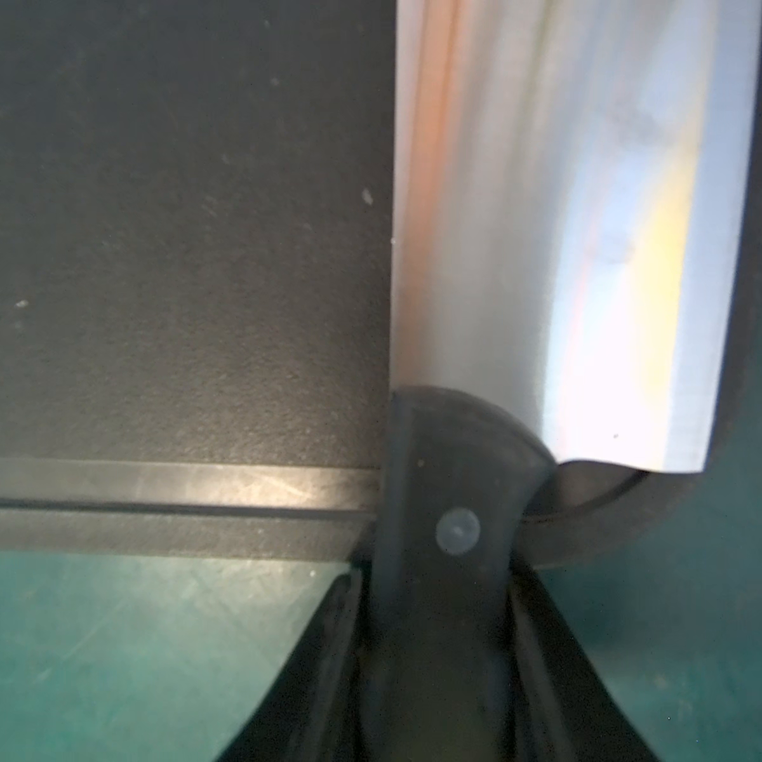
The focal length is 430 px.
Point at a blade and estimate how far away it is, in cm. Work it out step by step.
Pixel: (576, 109)
Endpoints: (394, 229), (738, 236)
Apparent size = sqrt((738 - 394)^2 + (236 - 229)^2) = 344 px
Real size ≈ 6.7 cm
Depth = focal length * real size / apparent size = 430 * 6.7 / 344 = 8.4 cm
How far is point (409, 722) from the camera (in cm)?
7.2
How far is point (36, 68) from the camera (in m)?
0.083
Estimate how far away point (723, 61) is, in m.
0.078
